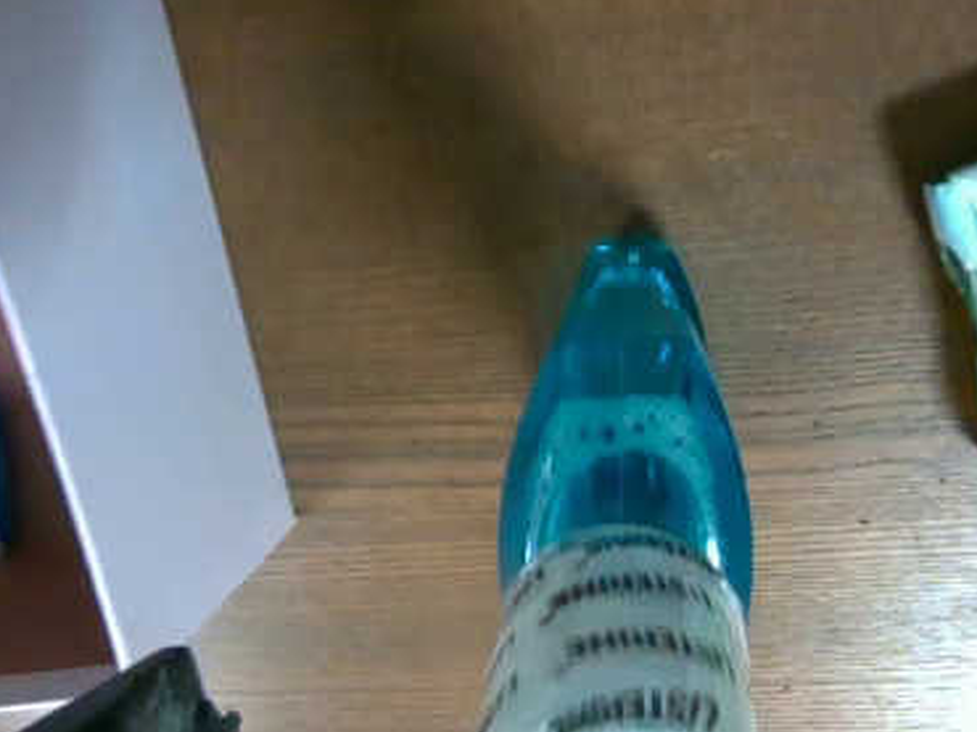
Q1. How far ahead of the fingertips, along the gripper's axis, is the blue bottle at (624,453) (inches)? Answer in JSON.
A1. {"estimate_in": 1.2}

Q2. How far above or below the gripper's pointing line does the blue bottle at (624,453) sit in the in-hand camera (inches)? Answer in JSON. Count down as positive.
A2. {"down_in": -0.5}

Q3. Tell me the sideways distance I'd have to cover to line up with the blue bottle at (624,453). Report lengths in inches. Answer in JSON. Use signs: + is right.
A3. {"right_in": 0.3}

